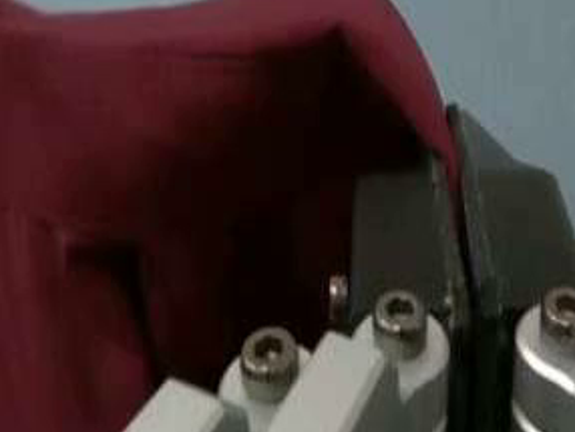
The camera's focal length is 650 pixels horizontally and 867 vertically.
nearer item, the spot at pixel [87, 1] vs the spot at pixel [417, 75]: The spot at pixel [417, 75]
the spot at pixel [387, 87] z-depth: 13 cm
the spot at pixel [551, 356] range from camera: 8 cm
